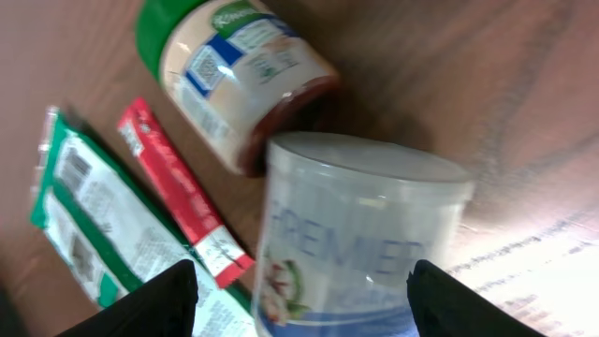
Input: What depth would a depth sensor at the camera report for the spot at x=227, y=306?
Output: 20.8 centimeters
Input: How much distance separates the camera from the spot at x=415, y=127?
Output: 15.0 centimeters
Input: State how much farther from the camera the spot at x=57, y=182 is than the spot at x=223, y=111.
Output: 16.0 centimeters
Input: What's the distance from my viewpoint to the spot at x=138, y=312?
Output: 6.4 centimeters
